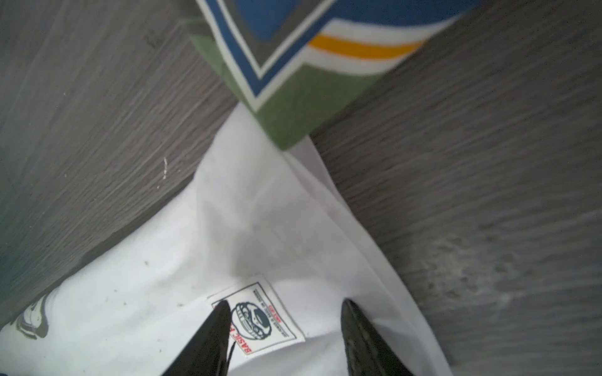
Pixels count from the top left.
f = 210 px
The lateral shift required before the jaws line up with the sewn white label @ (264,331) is 1.6 centimeters left.
